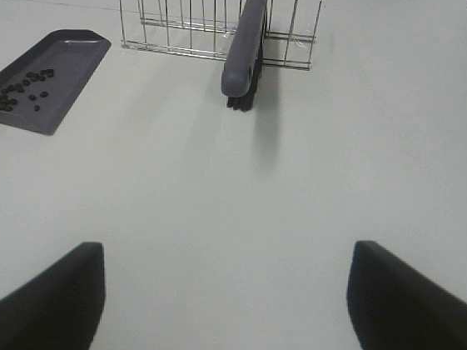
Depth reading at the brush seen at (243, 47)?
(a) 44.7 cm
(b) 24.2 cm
a
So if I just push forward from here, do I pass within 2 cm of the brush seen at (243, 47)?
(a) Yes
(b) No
b
